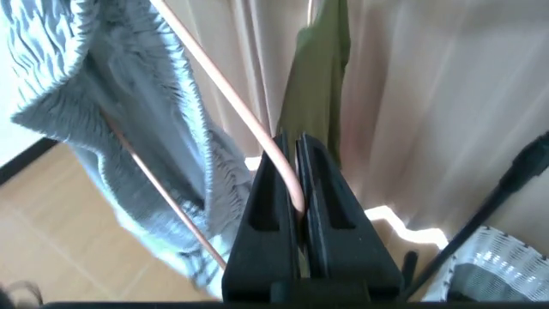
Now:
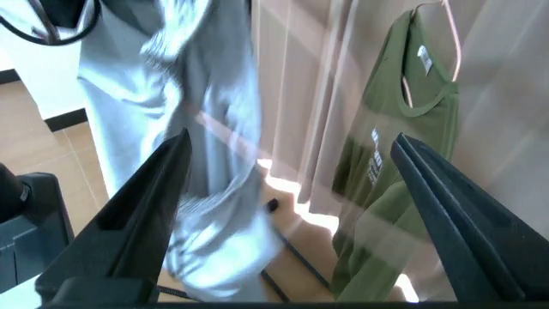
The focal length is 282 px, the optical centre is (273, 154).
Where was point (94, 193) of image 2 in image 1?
[57, 247]
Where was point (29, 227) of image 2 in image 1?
out of view
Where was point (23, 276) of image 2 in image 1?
out of view
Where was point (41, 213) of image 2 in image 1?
out of view
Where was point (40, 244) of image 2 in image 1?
out of view
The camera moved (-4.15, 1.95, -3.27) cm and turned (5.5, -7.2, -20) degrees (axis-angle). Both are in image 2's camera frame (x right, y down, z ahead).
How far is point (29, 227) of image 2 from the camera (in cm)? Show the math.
Same point in image 1: out of view, so can't triangulate
Estimated depth ≈ 42.8 cm
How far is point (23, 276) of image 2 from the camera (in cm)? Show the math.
Same point in image 1: out of view, so can't triangulate
Estimated depth ≈ 37.7 cm
